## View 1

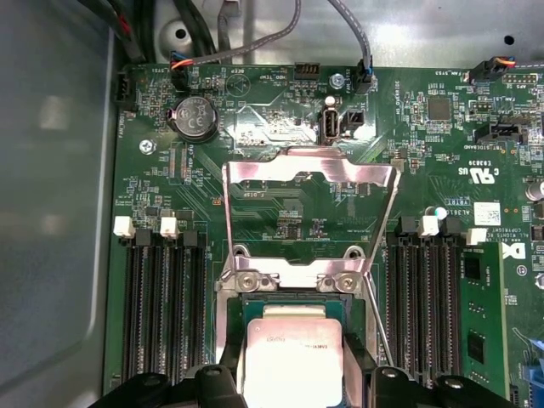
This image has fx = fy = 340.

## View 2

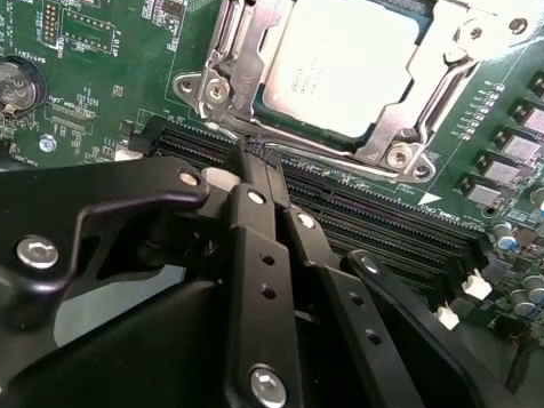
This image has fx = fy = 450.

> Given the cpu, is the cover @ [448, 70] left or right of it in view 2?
right
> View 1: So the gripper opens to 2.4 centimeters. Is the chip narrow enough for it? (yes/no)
yes
